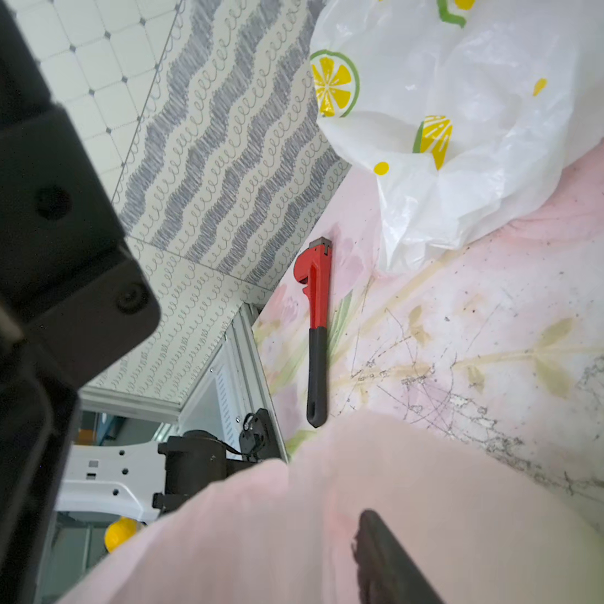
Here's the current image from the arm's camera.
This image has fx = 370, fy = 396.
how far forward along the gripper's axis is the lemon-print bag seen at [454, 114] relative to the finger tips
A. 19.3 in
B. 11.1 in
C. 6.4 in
B
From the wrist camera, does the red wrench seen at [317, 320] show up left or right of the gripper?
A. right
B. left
A
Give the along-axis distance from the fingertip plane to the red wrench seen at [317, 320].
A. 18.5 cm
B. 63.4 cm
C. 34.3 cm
C
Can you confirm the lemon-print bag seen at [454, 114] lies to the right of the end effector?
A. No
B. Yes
B
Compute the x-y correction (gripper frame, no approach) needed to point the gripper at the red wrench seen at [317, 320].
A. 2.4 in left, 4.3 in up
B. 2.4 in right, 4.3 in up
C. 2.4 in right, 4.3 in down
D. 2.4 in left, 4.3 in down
C
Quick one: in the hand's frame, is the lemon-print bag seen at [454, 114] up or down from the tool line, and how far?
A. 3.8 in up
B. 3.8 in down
A
